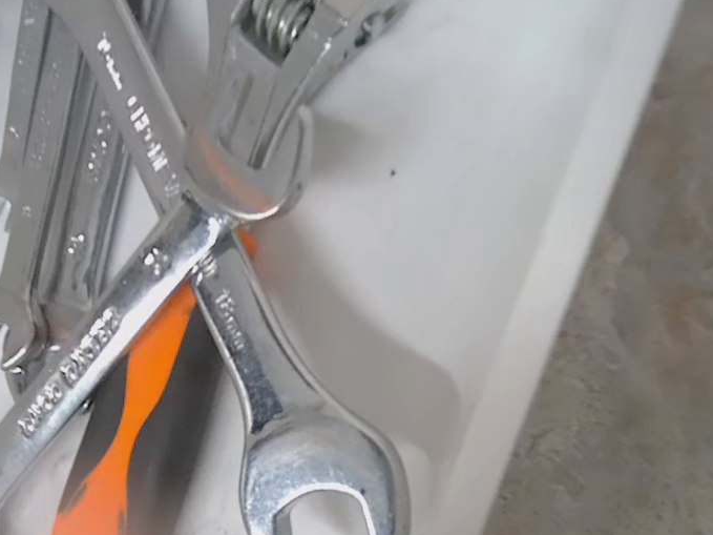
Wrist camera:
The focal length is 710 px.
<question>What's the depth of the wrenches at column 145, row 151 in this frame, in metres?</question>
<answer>0.168 m.</answer>
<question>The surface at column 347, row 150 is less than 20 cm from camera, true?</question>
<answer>Yes.</answer>
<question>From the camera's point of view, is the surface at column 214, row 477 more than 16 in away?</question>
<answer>No.</answer>
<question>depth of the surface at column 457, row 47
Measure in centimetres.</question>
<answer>16.3 cm.</answer>
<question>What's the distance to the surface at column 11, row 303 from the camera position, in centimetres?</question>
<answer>17.5 cm.</answer>
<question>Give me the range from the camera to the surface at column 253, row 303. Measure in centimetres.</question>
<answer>15.7 cm.</answer>
